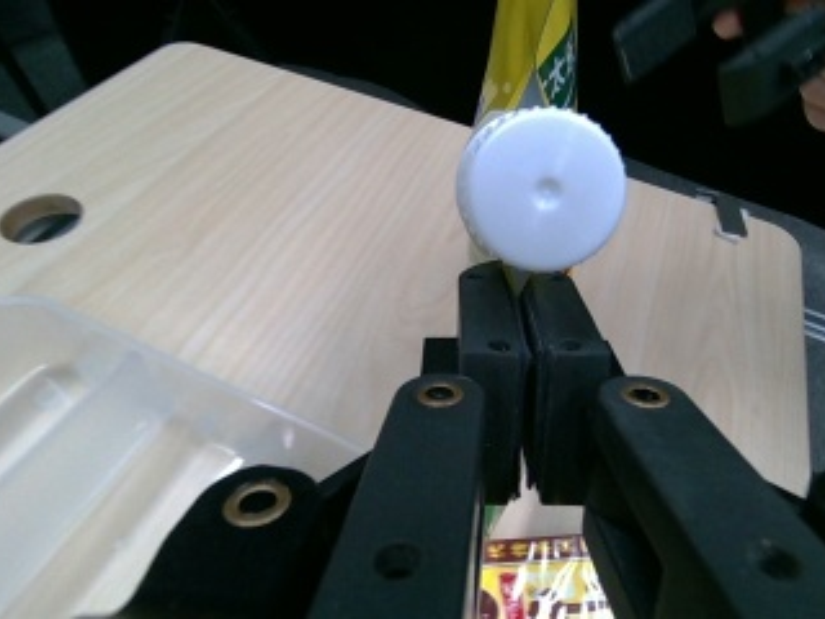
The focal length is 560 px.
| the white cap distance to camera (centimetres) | 9 |
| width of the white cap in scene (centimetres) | 3 |
